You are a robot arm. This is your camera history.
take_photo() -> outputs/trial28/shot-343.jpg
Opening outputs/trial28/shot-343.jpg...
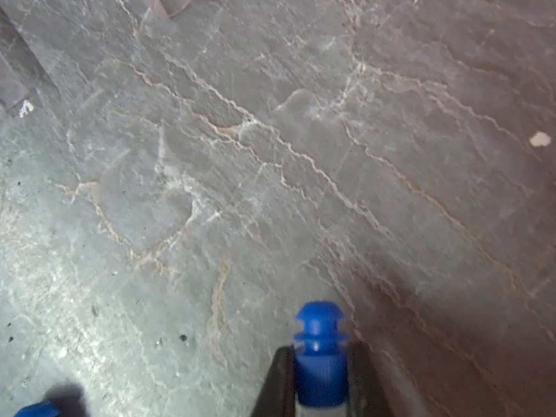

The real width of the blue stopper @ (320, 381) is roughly 1.2 centimeters.
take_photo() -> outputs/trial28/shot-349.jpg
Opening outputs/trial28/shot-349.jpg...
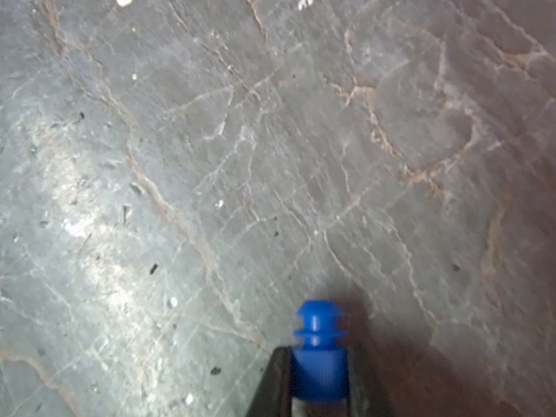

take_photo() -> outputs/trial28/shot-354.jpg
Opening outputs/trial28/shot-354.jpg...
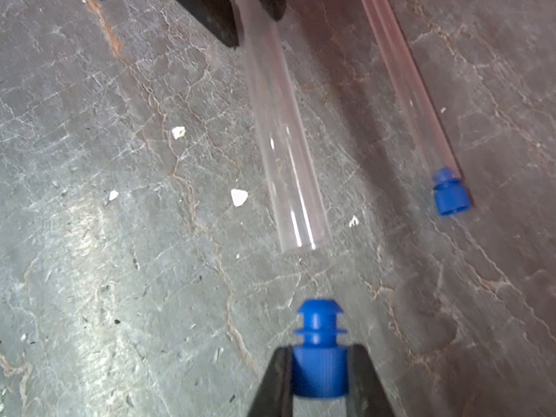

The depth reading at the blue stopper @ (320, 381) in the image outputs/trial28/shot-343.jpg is 8.5 centimeters.
